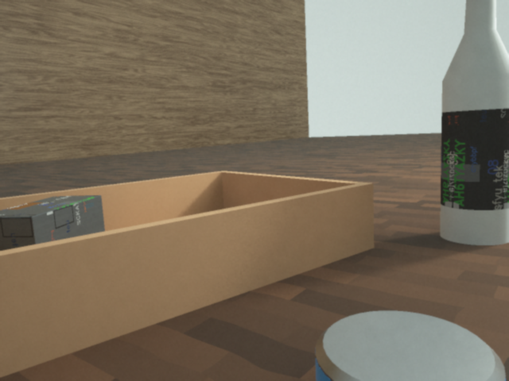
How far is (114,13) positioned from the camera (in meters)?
3.19

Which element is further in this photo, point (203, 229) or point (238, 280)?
point (238, 280)

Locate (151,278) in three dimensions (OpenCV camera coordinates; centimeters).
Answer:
(-7.7, 6.5, 31.2)

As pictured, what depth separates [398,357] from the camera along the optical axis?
0.19m

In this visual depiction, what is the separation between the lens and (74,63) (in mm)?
2960

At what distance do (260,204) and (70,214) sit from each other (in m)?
0.20

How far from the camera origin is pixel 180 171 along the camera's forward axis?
1.54 meters

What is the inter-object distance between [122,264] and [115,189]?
0.30 metres

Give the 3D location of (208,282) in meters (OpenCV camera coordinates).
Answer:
(-0.038, 0.075, 0.344)

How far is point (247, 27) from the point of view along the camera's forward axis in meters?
4.42

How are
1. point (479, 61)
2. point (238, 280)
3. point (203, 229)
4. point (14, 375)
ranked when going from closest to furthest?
1. point (14, 375)
2. point (203, 229)
3. point (238, 280)
4. point (479, 61)

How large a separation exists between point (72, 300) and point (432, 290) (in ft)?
0.92

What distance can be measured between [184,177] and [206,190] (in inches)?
1.79

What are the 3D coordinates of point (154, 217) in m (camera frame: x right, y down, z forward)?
(-0.148, 0.039, 0.621)

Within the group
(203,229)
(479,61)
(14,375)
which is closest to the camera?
(14,375)

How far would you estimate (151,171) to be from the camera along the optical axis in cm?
164.1

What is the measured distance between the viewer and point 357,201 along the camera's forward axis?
45.5 centimetres

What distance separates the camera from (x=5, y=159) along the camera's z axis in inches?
103.91

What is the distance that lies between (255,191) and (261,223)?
0.25m

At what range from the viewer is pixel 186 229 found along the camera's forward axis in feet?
1.07

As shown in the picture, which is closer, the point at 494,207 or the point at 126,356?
the point at 126,356

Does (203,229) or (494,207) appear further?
(494,207)

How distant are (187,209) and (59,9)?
9.258 ft
